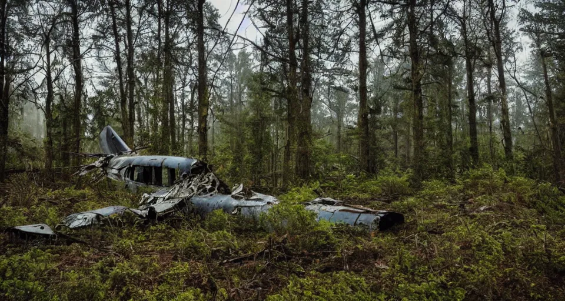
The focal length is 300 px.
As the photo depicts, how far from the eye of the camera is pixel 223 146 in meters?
17.0

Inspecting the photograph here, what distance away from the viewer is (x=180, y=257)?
15.0ft

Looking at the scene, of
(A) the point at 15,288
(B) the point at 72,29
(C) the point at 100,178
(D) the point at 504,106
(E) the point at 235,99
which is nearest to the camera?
(A) the point at 15,288

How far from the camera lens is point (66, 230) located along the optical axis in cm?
562

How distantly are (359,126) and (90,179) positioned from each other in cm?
1109

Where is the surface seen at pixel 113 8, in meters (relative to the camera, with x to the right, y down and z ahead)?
(-8.91, -7.51, 15.97)

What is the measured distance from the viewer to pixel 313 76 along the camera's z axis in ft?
55.4

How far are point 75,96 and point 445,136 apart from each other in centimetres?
2118

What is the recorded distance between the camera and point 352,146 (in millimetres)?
29766

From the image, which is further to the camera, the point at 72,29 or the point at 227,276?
the point at 72,29

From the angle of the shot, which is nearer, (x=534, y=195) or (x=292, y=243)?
(x=292, y=243)

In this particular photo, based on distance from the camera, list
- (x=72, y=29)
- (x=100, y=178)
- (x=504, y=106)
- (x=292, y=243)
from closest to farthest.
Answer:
(x=292, y=243) < (x=100, y=178) < (x=504, y=106) < (x=72, y=29)

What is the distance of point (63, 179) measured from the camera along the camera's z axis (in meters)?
12.7

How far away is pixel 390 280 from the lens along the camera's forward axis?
3.53 metres

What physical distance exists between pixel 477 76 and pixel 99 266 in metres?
31.4

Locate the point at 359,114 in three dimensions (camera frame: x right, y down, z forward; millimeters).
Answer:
(3414, -1609, 13430)

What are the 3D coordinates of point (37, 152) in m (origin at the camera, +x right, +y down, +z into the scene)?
(-16.54, 0.14, 20.39)

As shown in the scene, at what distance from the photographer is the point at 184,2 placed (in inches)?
456

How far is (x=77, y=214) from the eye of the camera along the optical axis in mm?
6180

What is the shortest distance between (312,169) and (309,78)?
4112 mm

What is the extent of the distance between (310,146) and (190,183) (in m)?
6.11

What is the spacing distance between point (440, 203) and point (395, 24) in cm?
883

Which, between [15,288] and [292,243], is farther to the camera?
[292,243]
